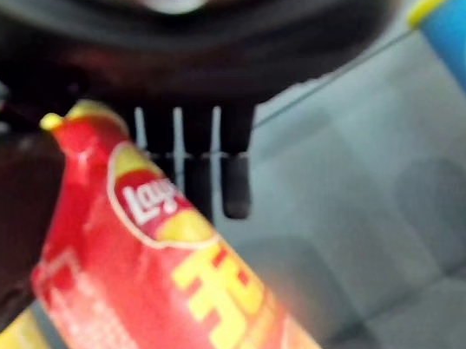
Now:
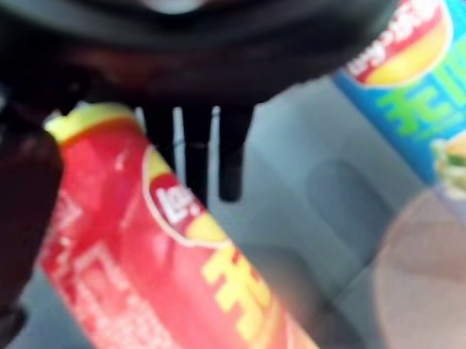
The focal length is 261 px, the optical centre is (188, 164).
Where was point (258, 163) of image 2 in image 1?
[342, 152]
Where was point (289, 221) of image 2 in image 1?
[368, 217]
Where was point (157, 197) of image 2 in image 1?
moved
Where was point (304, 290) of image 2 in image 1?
[372, 287]
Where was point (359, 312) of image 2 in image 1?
[431, 321]
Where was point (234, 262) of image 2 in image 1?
moved
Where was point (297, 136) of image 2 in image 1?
[394, 127]
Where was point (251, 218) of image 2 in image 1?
[326, 208]
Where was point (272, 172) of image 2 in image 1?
[357, 163]
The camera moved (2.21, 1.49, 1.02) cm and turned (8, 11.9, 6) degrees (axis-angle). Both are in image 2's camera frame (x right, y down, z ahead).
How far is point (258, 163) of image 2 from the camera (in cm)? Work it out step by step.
Match in image 1: (342, 152)
Lens distortion: small
Corrected for the turn = (342, 152) rotated by (-8, -11.9, -6) degrees = (276, 176)
Parallax in x = 276 - 258 = 18 px
Pixels from centre = 276 - 188 = 88 px
Depth = (focal length * move right - pixels from centre * move ahead) / parallax = (261 * 2.21 - 88 * 1.02) / 18 = (576.81 - 89.76) / 18 = 487.05 / 18 = 27.1 cm
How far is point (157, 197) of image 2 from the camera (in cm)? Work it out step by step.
Match in image 1: it moved, so can't triangulate
Depth by eye ~ 9.4 cm
